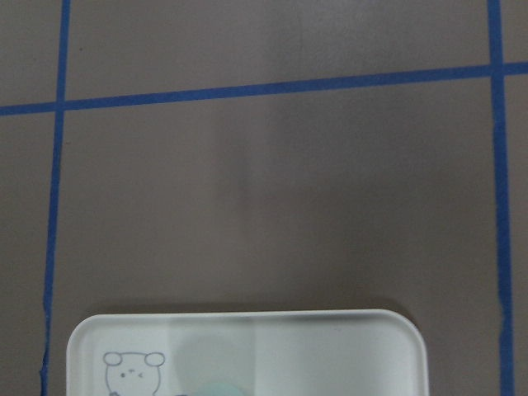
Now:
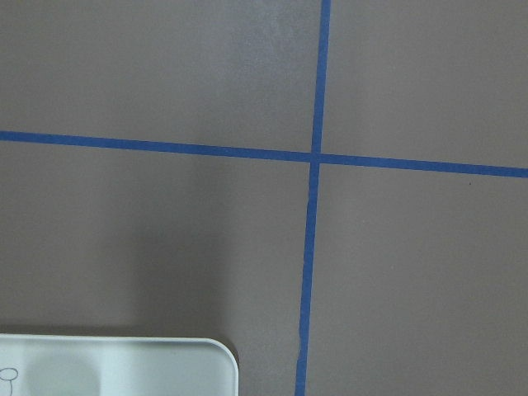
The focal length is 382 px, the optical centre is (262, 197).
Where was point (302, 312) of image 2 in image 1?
[501, 271]
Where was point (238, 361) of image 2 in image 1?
[422, 336]
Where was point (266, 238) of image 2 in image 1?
[440, 181]
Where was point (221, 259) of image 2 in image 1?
[385, 212]
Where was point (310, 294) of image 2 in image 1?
[510, 246]
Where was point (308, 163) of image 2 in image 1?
[487, 78]
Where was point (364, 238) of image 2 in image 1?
out of view
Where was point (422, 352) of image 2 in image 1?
out of view
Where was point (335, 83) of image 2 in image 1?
out of view
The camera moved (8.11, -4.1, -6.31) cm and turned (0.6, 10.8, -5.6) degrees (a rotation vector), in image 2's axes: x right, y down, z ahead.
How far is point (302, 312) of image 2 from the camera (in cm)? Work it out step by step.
Same point in image 1: (501, 271)
Lens distortion: small
Without the rotation = (501, 271) rotated by (-0.6, -10.8, 5.6) degrees = (403, 286)
Disparity in x = 403 − 302 = 101 px
Pixels from centre = 403 − 262 = 141 px
Depth = (focal length × move right − pixels from centre × move ahead) / disparity = (382 × 8.11 − 141 × (-6.31)) / 101 = (3098.02 − (-889.71)) / 101 = 3987.73 / 101 = 39.5 cm
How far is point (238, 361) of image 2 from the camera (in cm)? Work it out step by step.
Same point in image 1: (422, 336)
Lens distortion: small
Without the rotation = (422, 336) rotated by (-0.6, -10.8, 5.6) degrees = (330, 344)
Disparity in x = 330 − 238 = 92 px
Pixels from centre = 330 − 262 = 68 px
Depth = (focal length × move right − pixels from centre × move ahead) / disparity = (382 × 8.11 − 68 × (-6.31)) / 92 = (3098.02 − (-429.08)) / 92 = 3527.1 / 92 = 38.3 cm
